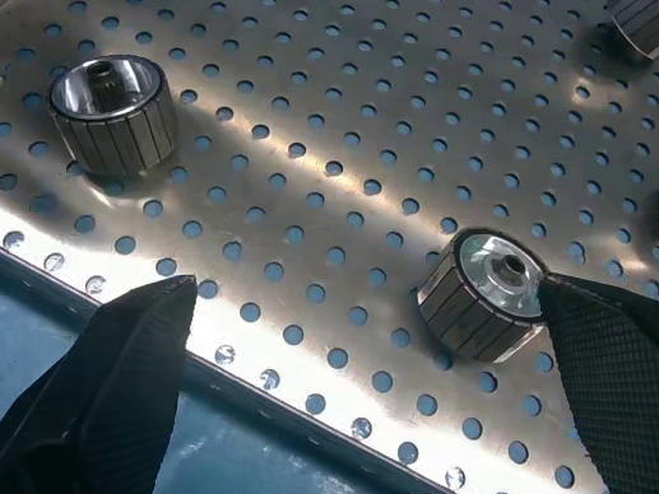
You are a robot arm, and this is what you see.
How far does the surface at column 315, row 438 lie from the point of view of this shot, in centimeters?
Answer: 14.5 centimeters
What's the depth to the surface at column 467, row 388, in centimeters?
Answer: 16.0 centimeters
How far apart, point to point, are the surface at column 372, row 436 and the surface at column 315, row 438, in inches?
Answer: 0.7 inches
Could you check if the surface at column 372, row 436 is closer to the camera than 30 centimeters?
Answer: yes
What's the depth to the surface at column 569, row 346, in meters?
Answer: 0.093 meters
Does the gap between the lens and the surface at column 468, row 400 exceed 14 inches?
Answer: no
